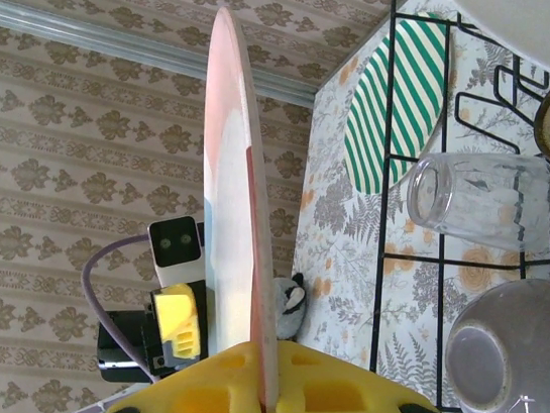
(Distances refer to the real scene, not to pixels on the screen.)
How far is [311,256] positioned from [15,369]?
0.610 metres

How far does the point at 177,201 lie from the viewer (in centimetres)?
86.7

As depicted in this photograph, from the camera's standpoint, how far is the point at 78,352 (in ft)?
2.529

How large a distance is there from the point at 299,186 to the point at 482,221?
689mm

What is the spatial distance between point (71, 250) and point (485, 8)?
2.731 feet

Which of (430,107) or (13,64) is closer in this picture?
(430,107)

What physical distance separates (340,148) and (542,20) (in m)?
0.583

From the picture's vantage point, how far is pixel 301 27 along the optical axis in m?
0.754

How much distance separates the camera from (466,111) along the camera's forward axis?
41.7cm

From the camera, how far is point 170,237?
344mm

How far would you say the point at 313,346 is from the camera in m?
0.668

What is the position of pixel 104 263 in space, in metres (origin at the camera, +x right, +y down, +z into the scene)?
(-0.356, 0.118, 0.808)

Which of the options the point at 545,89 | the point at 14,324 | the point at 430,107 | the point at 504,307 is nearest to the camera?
the point at 504,307

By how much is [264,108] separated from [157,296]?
0.747 metres

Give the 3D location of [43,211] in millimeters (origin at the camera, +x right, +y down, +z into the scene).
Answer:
(-472, 10, 785)

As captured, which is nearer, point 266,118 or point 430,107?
point 430,107

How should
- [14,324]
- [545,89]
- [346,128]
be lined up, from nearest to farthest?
1. [545,89]
2. [346,128]
3. [14,324]

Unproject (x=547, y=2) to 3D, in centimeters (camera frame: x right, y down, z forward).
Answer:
(9.2, -6.9, 13.5)

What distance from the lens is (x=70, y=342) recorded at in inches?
30.28

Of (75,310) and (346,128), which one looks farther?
(75,310)

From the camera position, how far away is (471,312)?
10.03 inches

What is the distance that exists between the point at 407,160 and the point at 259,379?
0.962ft

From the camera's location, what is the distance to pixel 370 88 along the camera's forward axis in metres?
0.637
